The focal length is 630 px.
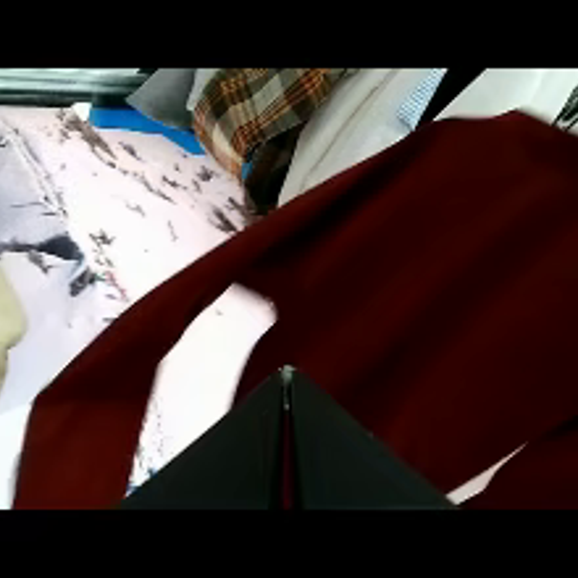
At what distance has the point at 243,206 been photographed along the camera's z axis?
1019mm

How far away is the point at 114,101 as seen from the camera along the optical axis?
99.5 centimetres

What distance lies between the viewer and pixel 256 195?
3.381 ft

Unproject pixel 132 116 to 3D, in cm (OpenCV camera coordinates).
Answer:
(-24.8, -27.4, 100.0)

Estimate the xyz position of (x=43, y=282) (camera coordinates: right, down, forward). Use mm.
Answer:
(-272, -7, 692)

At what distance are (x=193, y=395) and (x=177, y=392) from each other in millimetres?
21

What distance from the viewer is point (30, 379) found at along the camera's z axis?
63.4 cm

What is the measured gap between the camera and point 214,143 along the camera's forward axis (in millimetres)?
969

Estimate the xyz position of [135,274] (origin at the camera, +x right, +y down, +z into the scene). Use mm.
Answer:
(-195, -18, 797)

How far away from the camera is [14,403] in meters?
0.608

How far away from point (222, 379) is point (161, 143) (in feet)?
1.378

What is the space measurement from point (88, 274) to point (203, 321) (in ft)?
0.546

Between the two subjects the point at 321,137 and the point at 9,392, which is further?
the point at 321,137

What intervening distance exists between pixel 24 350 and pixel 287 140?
0.524 metres

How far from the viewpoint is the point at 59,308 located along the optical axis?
0.690 meters

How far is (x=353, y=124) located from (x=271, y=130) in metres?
0.117

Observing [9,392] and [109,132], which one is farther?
[109,132]

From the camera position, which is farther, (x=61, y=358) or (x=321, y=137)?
(x=321, y=137)

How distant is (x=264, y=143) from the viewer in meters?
0.983

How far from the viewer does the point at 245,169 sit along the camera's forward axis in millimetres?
1004

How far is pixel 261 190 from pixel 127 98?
0.257m
